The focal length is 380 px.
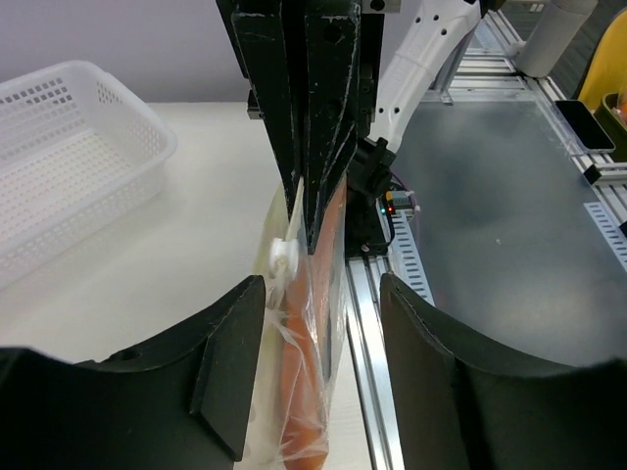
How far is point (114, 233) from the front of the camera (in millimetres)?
546

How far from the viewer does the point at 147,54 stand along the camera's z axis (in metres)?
0.661

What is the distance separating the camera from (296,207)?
0.194 meters

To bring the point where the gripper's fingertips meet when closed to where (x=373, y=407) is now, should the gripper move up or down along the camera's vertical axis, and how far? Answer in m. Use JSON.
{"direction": "down", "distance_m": 0.190}

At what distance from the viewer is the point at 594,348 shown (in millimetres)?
533

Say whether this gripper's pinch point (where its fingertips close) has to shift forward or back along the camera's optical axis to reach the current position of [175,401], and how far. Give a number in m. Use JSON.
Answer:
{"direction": "back", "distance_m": 0.087}

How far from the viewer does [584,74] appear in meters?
1.281

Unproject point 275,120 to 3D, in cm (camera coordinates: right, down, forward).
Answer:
(-2.1, -5.5, 18.3)

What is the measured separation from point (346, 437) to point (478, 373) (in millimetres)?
433

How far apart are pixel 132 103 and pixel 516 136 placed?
27.65 inches

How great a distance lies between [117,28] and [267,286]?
66.7 cm

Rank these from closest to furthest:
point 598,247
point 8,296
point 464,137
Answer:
point 8,296 → point 598,247 → point 464,137

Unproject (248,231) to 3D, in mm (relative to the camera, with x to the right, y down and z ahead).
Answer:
(-105, -6, 576)

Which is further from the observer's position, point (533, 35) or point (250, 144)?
point (533, 35)

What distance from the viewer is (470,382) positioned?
60mm

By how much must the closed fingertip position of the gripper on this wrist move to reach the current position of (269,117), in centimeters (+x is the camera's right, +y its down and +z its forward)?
(-2.4, -7.5, 3.4)

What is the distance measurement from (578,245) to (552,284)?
0.106 m

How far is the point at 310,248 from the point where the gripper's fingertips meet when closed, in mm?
62

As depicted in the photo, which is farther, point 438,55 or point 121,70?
point 121,70

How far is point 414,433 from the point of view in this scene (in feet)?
0.297

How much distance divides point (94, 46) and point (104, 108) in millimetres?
123

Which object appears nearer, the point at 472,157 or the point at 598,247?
the point at 598,247

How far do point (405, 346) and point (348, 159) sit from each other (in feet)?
0.494

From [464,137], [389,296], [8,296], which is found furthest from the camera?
[464,137]

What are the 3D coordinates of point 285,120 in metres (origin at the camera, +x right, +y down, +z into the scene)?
(-0.016, -0.055, 0.183)

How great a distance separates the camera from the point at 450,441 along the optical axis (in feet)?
0.219

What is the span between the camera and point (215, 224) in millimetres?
575
